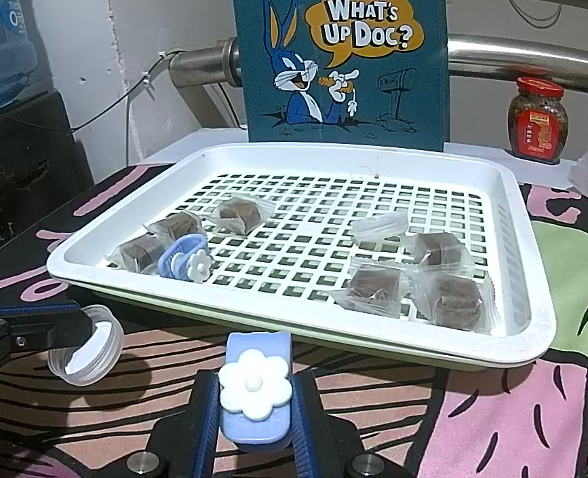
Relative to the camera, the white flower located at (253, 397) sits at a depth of 11 cm.
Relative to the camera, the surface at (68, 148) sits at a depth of 57 cm.
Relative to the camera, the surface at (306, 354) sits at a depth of 22 cm.
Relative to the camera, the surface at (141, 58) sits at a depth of 57 cm.
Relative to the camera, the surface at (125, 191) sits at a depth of 46 cm.
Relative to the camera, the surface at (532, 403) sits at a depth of 17 cm.
